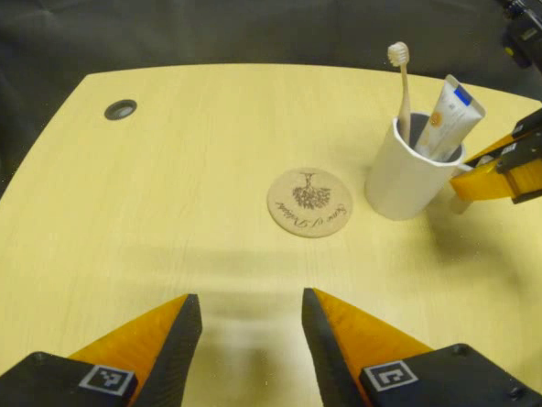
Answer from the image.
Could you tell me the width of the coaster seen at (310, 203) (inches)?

My estimate is 4.2 in.

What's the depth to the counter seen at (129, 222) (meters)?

The depth is 0.337 m.

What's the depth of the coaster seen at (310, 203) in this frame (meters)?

The camera is 0.341 m from the coaster seen at (310, 203).

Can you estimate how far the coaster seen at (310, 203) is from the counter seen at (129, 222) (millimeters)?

Roughly 222 mm in a straight line.

